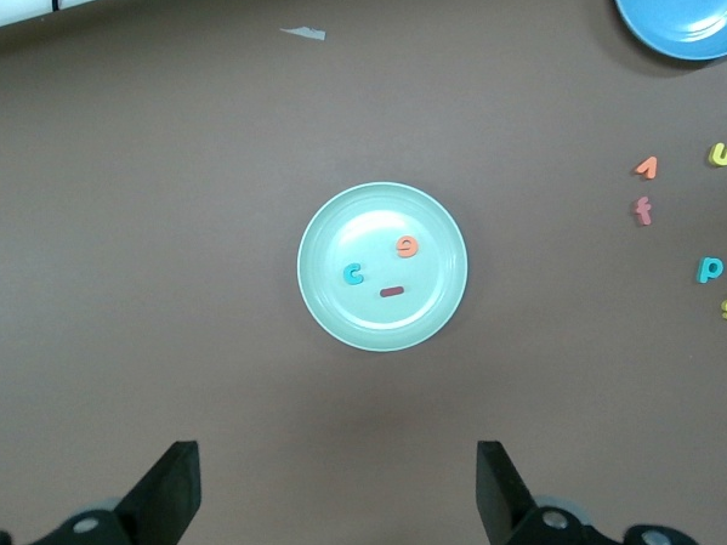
Query: How far is point 557,288 from where the picture was taken? [m]
Result: 0.567
Query: Report the depth value at point 191,52. [m]
Result: 0.562
Query: Please identify which of point 181,514 and point 30,514 is nearest the camera.
Result: point 181,514
Query: I'd like the distance from the camera to point 521,112. [m]
Result: 0.557
Query: Quick one: depth of point 635,12? [m]
Result: 0.542
Query: How far off is point 702,487 from whoever took this picture? [m]
Result: 0.575
